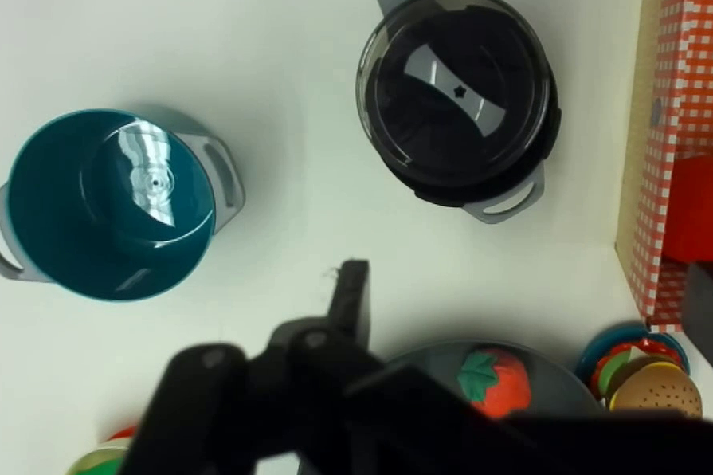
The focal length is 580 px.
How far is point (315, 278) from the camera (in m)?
0.443
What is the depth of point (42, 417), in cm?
44.3
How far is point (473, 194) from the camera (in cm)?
35.5
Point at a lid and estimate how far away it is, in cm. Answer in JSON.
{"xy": [449, 87], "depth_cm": 32.5}
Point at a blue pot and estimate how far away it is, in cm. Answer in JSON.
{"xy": [111, 235], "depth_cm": 41.4}
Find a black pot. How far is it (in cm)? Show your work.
Position in the image: (421, 183)
Endpoints: (356, 75), (547, 59)
Apparent size = sqrt((547 - 356)^2 + (75 - 59)^2) = 192 px
Actual size: about 11.0 cm
Distance = focal length * actual size / apparent size = 580 * 11.0 / 192 = 33.2 cm
